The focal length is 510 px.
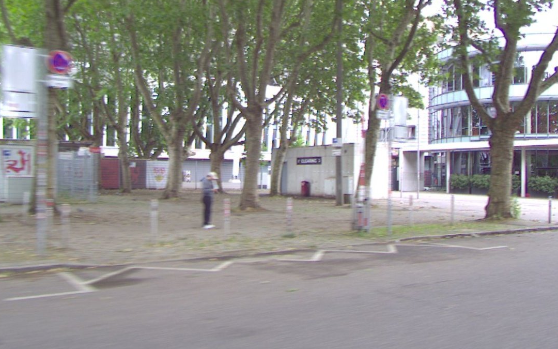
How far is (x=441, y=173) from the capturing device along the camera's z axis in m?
60.6

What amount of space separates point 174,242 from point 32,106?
164 inches

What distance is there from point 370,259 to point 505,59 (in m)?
13.2

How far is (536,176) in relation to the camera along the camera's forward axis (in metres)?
43.8

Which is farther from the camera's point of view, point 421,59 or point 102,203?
point 421,59

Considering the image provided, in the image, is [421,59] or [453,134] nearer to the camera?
[421,59]

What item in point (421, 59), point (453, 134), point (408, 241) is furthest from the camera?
point (453, 134)

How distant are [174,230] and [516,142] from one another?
3996cm

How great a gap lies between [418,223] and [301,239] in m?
5.43

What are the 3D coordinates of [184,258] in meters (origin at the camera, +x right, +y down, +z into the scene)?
(-1.76, 1.51, 9.34)

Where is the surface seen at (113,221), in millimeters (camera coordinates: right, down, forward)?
(-4914, 1355, 14730)

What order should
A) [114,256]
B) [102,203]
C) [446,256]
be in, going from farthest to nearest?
[102,203] → [446,256] → [114,256]

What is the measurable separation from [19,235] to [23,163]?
13713 mm

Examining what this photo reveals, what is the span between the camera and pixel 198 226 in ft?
46.7

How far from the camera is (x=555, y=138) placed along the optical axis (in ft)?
138

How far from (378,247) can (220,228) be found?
4620 mm

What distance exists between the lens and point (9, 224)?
1316 cm

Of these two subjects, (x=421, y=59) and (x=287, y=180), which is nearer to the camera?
(x=421, y=59)

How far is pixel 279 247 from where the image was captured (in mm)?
10873

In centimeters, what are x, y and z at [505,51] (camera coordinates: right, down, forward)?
(827, -433, 1960)

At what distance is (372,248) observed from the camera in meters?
11.0

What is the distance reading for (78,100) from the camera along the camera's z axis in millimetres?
34786

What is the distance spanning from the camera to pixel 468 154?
53.1m
